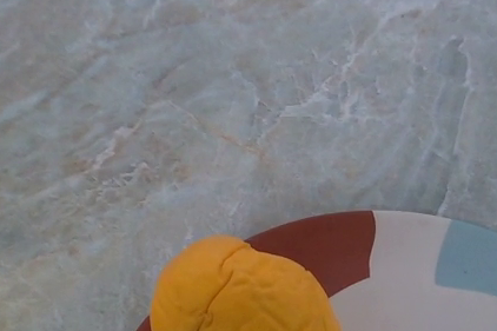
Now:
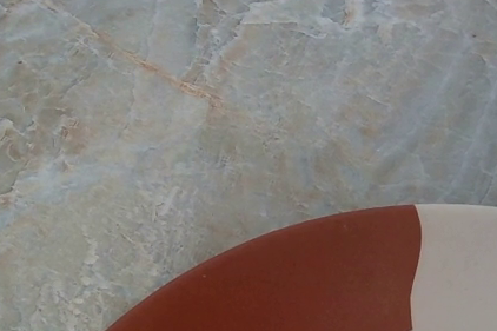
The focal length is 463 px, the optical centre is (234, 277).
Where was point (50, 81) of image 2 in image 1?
[169, 143]
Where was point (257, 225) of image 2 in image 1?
[284, 222]
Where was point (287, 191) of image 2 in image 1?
[302, 205]
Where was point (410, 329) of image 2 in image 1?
[368, 276]
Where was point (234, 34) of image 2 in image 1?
[275, 122]
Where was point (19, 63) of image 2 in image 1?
[152, 133]
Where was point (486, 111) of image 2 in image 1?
[419, 166]
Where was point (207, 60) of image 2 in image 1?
[259, 135]
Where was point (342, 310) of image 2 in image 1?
[330, 265]
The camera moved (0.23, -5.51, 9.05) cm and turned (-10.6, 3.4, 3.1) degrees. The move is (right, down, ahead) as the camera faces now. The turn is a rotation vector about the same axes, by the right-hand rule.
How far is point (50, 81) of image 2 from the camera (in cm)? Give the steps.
Match in image 1: (169, 143)
Lens distortion: small
With the camera's turn undone = (169, 143) rotated by (10.6, -3.4, -3.1) degrees = (124, 47)
Parallax in x = 124 - 50 = 74 px
Pixels from centre = 124 - 234 = -110 px
Depth = (focal length * move right - pixels from centre * move ahead) / parallax = (463 * 0.23 - (-110) * 9.05) / 74 = (106.49 - (-995.5)) / 74 = 1101.99 / 74 = 14.9 cm
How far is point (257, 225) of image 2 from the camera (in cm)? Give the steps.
Match in image 1: (284, 222)
Lens distortion: small
With the camera's turn undone = (284, 222) rotated by (10.6, -3.4, -3.1) degrees = (252, 131)
Parallax in y = 131 - 225 = -94 px
Pixels from centre = 131 - 277 = -146 px
Depth = (focal length * move down - pixels from centre * move ahead) / parallax = (463 * (-5.51) - (-146) * 9.05) / (-94) = (-2551.13 - (-1321.3)) / (-94) = -1229.83 / (-94) = 13.1 cm
